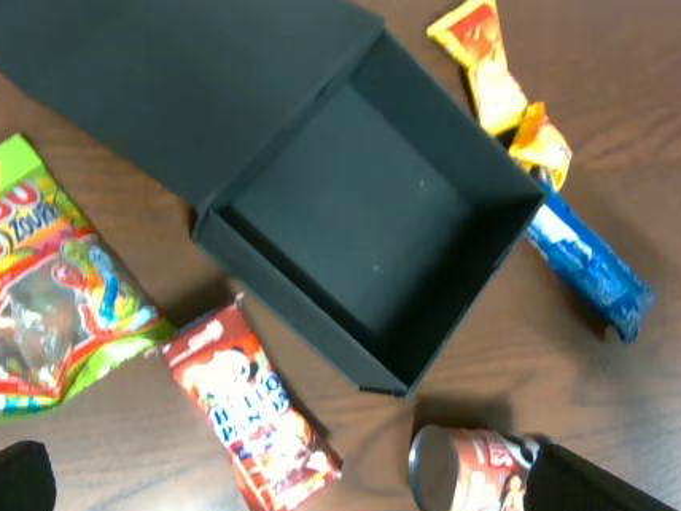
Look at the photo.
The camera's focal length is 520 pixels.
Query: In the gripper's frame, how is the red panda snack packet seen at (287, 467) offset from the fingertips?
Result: Right 0.001 metres / down 0.189 metres / forward 0.187 metres
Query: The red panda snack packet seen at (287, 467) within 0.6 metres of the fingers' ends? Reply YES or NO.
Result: YES
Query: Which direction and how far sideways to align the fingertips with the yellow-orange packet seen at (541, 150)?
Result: Right 0.225 metres
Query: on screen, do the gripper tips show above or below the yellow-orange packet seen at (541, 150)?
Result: Below
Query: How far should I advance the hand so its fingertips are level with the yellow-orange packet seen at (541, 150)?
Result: About 0.388 metres
